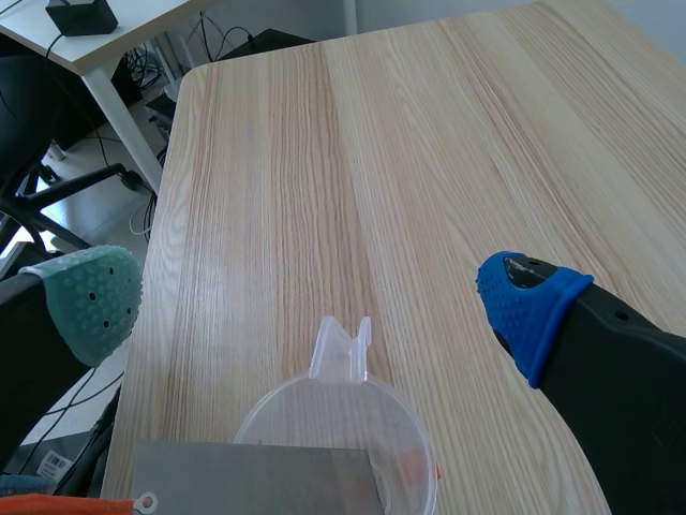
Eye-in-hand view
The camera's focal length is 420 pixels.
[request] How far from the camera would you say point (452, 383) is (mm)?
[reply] Maybe 290 millimetres.
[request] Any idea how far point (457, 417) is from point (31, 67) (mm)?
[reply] Roughly 1441 millimetres.
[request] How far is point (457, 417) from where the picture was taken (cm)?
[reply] Maybe 27.6 centimetres.
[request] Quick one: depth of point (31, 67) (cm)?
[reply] It's 115.0 centimetres away.
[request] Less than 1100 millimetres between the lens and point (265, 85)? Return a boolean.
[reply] true
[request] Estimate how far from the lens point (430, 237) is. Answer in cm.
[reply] I'd estimate 36.6 centimetres.
